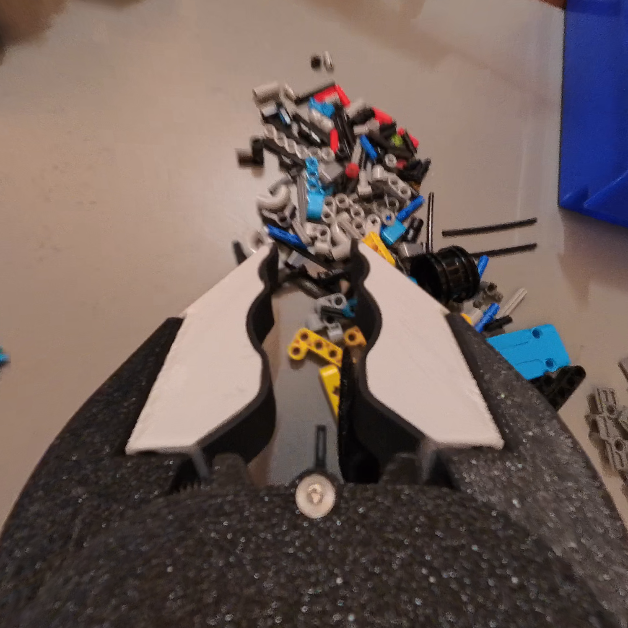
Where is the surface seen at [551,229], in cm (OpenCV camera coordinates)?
(15.0, -5.5, 20.4)

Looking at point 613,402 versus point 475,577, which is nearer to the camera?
point 475,577

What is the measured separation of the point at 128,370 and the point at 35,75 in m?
0.226

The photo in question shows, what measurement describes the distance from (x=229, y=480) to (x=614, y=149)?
23.0 cm

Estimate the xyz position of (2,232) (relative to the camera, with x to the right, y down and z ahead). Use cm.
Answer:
(-15.6, -4.2, 16.9)

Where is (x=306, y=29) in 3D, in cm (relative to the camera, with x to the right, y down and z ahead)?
(-0.5, -20.4, 22.1)

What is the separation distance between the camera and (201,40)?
209 mm

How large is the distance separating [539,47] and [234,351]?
0.336 m

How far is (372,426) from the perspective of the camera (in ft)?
0.246

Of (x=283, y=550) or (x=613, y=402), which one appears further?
(x=613, y=402)

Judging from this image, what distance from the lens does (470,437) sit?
66 millimetres

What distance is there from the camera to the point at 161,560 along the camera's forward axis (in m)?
0.049

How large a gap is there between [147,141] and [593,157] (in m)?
0.257

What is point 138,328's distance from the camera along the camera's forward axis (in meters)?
0.167

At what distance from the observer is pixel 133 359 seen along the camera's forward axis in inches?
3.26

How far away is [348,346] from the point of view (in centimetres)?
17.0

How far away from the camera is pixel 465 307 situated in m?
0.183

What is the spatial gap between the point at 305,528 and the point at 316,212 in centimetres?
15.2

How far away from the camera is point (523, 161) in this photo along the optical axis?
0.704 ft

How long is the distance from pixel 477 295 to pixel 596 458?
98 millimetres
